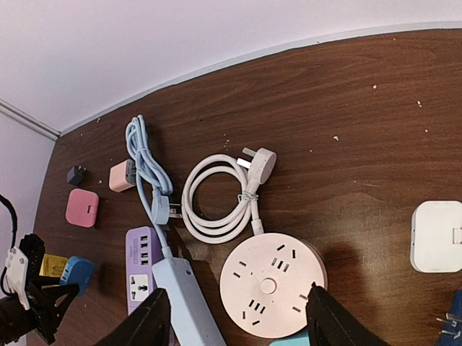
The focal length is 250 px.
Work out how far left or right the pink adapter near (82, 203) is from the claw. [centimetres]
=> Left by 27.3 centimetres
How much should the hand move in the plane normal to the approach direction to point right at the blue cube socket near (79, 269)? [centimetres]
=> Left by 24.3 centimetres, then down by 17.7 centimetres
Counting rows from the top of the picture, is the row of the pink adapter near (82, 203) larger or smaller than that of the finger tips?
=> Smaller
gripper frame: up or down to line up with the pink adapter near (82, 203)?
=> Down
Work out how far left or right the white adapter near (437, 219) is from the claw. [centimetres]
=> Right by 17.9 centimetres
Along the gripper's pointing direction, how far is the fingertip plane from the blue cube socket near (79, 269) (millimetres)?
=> 157 millimetres
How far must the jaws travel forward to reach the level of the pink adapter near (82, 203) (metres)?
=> 0.259 metres
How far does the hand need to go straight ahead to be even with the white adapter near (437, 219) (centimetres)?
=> 7.1 centimetres
